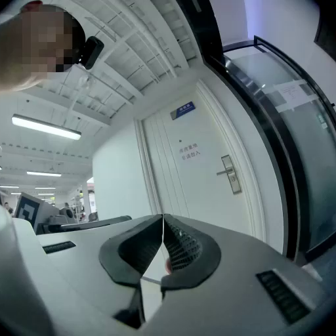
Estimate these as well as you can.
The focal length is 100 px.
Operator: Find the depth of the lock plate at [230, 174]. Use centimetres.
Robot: The lock plate at [230, 174] sits about 75.1 cm away.
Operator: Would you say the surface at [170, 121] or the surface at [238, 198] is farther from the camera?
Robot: The surface at [170, 121], it's more distant.
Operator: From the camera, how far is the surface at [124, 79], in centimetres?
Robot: 104.0 cm, roughly.
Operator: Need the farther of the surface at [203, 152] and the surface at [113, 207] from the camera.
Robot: Farther: the surface at [113, 207]
